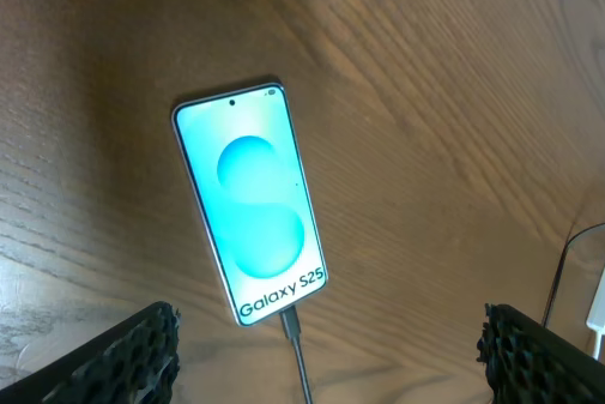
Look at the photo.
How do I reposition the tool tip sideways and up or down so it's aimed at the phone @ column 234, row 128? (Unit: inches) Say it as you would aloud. two inches to the left and zero inches up
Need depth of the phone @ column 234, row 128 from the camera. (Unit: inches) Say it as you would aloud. nine inches
